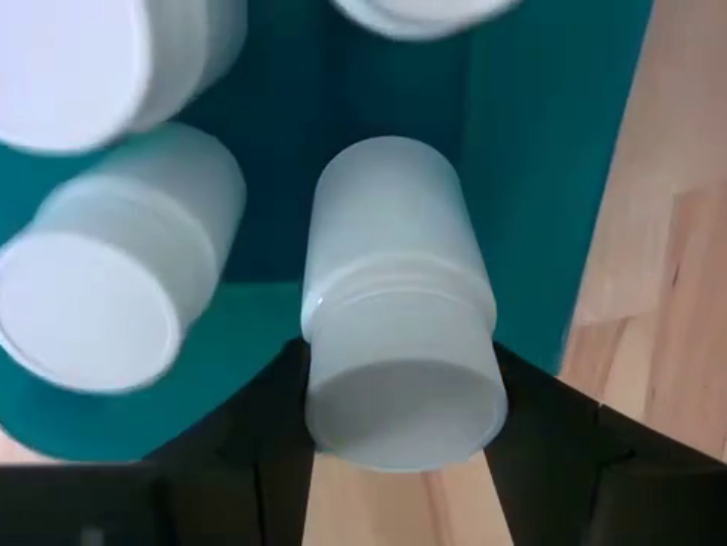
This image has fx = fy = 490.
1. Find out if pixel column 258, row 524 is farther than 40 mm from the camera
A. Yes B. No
A
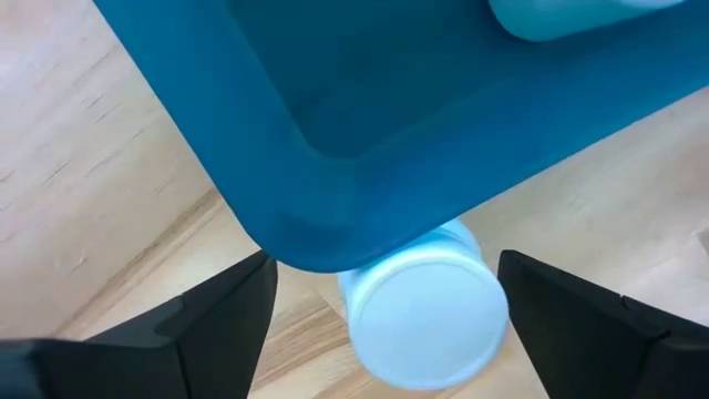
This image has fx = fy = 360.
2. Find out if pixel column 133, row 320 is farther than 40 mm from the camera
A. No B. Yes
B
